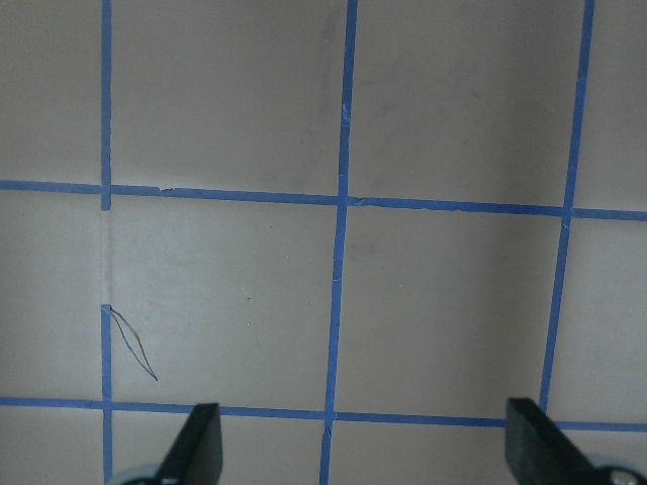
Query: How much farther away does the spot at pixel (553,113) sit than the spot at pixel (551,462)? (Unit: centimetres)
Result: That's about 36.7 cm.
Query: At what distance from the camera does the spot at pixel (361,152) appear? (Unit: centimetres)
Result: Roughly 48.5 cm from the viewpoint.
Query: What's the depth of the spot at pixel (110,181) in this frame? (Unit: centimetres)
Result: Roughly 48.7 cm.
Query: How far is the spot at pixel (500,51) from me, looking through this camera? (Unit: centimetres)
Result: I'd estimate 47.3 cm.
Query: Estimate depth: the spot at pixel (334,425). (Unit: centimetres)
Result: Depth: 52.7 cm.
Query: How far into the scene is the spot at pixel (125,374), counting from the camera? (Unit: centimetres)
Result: It's about 51.6 cm away.
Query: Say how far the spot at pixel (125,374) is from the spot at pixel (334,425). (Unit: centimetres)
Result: ~23.7 cm
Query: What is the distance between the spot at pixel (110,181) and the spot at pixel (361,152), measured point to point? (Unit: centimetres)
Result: ~26.1 cm
